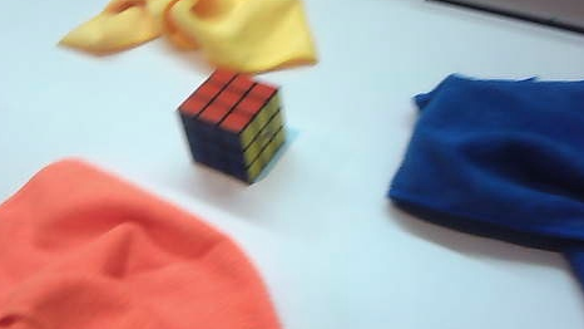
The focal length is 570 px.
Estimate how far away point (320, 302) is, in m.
0.361
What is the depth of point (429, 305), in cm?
35.3
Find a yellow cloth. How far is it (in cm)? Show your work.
Position in the image: (234, 9)
Endpoints: (89, 20), (302, 8)
Apparent span = sqrt((302 - 89)^2 + (20 - 8)^2) = 213 px
Physical span: about 22.6 cm
Distance from the camera = focal length * physical span / apparent span = 570 * 22.6 / 213 = 60.5 cm
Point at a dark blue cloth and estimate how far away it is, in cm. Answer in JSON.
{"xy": [558, 166], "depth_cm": 37.5}
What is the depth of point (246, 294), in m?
0.356
